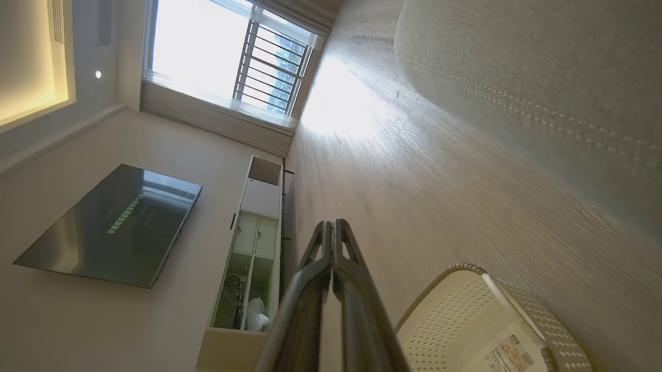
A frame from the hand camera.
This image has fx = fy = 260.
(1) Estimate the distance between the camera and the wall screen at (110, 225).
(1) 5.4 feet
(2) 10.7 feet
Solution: 1
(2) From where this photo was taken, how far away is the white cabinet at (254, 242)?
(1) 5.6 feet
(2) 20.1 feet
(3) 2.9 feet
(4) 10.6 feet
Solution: 1
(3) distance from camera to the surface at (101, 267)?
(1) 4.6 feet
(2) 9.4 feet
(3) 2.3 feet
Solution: 1
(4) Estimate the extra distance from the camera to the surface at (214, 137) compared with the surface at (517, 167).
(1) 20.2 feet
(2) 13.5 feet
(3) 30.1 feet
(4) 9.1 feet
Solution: 4
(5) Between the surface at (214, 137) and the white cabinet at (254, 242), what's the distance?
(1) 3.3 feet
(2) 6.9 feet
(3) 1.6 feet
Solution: 2
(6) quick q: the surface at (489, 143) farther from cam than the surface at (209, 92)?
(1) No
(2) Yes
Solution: 1
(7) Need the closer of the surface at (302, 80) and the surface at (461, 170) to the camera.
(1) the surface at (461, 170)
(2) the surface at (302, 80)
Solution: 1
